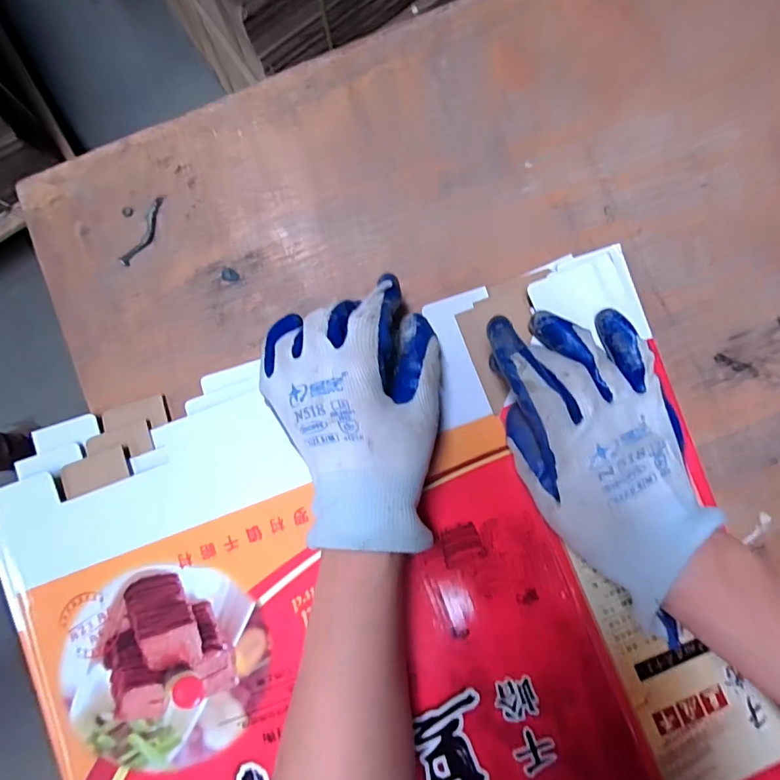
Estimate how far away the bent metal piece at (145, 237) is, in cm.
34.0
